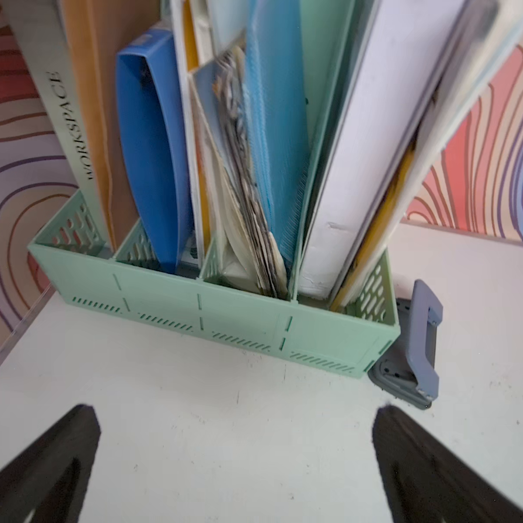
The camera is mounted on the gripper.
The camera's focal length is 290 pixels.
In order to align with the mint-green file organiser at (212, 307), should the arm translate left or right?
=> Left.
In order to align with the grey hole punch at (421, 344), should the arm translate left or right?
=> Right.
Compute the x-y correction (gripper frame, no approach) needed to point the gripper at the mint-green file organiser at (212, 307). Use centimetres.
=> Left by 1.9 centimetres, down by 6.6 centimetres.
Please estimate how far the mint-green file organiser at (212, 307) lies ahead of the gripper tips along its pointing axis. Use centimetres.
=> 15.0 centimetres.
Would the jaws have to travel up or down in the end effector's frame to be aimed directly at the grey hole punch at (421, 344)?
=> Down.
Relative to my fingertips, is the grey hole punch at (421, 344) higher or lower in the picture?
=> Higher.
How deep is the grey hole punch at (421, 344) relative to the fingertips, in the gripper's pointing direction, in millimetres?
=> 139 millimetres.
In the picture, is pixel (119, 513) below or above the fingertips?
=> Below.
